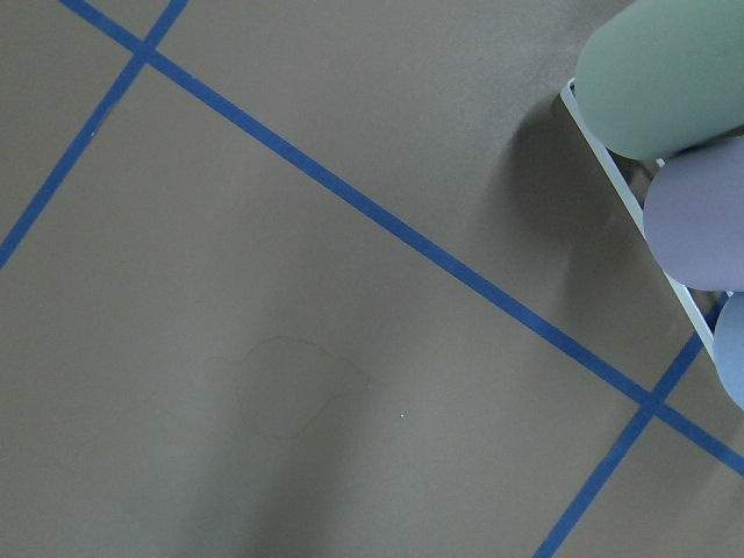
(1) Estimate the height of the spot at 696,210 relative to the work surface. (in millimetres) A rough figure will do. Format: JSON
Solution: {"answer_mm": 94}
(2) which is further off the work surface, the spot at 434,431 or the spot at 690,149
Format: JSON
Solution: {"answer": "spot at 690,149"}
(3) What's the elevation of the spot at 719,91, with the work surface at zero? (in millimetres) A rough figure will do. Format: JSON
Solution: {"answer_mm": 129}
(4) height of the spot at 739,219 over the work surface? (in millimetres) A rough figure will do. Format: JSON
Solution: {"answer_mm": 115}
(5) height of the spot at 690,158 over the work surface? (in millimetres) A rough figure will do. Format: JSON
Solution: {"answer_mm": 79}
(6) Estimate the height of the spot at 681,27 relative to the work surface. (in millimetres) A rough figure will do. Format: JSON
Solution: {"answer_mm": 132}
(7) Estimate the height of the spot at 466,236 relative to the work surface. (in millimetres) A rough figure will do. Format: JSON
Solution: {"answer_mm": 0}
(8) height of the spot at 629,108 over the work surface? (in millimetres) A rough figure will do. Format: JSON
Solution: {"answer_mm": 92}
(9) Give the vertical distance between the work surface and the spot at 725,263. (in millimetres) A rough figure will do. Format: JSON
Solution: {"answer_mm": 100}
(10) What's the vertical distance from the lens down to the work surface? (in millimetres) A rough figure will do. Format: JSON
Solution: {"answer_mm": 345}
